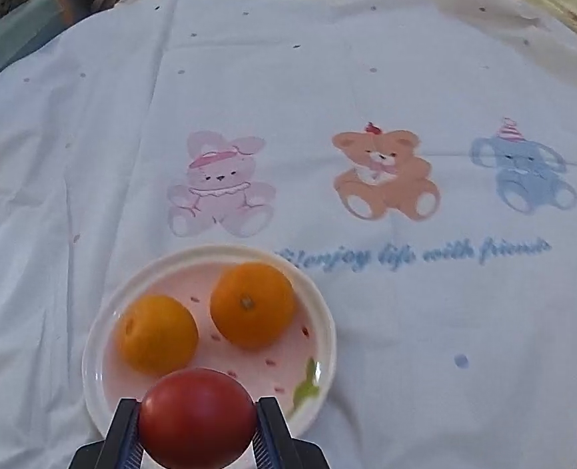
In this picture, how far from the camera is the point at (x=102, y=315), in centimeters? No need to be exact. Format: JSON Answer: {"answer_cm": 31}
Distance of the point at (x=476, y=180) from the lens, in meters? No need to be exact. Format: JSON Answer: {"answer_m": 0.39}
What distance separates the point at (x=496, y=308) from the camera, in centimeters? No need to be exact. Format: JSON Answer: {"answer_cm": 30}
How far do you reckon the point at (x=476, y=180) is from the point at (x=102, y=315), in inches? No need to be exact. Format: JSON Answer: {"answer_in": 15}
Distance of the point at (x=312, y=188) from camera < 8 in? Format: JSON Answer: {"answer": false}
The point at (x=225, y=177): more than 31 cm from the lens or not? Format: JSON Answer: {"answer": true}
